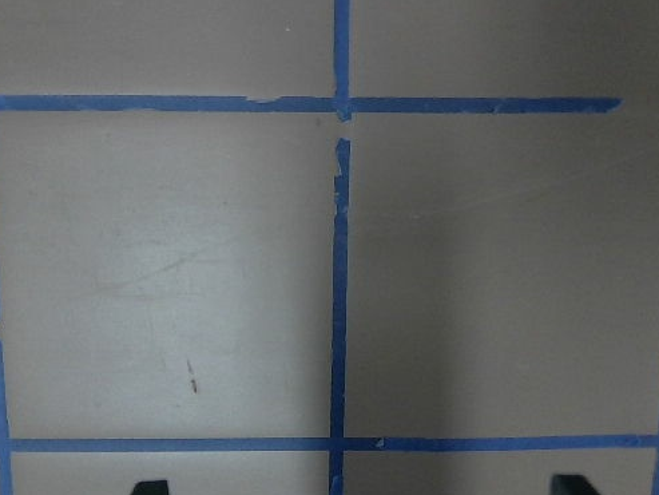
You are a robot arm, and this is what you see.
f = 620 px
**what is distance of the spot at pixel (x=226, y=317) to the camera
I need it in millimeters. Tell me briefly.**
I'd estimate 430 mm.

**If I'm looking through this camera, how far away is the spot at pixel (x=330, y=282) in millimeters? Tell me briefly.**
431 mm, roughly.

**Tell me the distance between the camera and the spot at pixel (x=281, y=114). I need it in millimeters. Tell me briefly.**
Close to 413 mm.

